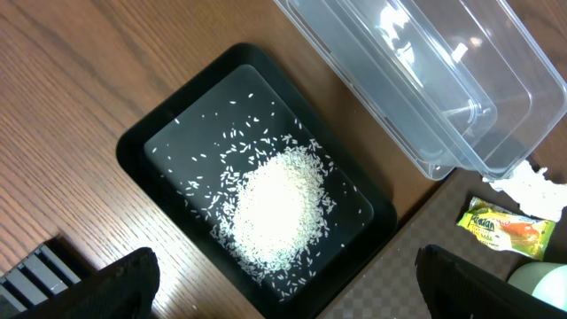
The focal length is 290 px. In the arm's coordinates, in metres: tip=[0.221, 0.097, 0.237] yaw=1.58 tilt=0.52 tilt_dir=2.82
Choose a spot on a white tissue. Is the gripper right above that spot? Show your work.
White tissue: at (540, 195)
Going straight down, the gripper lands at: (246, 195)
Gap right in the picture ≈ 0.392 m
Gap up in the picture ≈ -0.002 m
Picture right, in the arm's axes = (cos(yaw), sin(yaw)) = (cos(1.58), sin(1.58)) = (-0.009, 1.000)
Picture up, in the arm's axes = (-sin(yaw), cos(yaw)) = (-1.000, -0.009)
Move = gap right × picture right + gap up × picture up = 0.392 × (-0.009, 1.000) + (-0.002) × (-1.000, -0.009) = (-0.002, 0.392) m
Goal = tip + move = (0.221, 0.097) + (-0.002, 0.392) = (0.219, 0.489) m
Distance to move = √((-0.002)² + 0.392²) = 0.392 m
Lined up (within 0.02 m)? 0.392 ≥ 0.02, so no
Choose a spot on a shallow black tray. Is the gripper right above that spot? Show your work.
Shallow black tray: at (178, 133)
Going straight down, the gripper lands at: (246, 195)
Gap right in the picture ≈ -0.077 m
Gap up in the picture ≈ 0.071 m
Picture right, in the arm's axes = (cos(yaw), sin(yaw)) = (cos(1.58), sin(1.58)) = (-0.009, 1.000)
Picture up, in the arm's axes = (-sin(yaw), cos(yaw)) = (-1.000, -0.009)
Move = gap right × picture right + gap up × picture up = -0.077 × (-0.009, 1.000) + 0.071 × (-1.000, -0.009) = (-0.070, -0.078) m
Goal = tip + move = (0.221, 0.097) + (-0.070, -0.078) = (0.151, 0.019) m
Distance to move = √((-0.070)² + (-0.078)²) = 0.105 m
Lined up (within 0.02 m)? 0.105 ≥ 0.02, so no
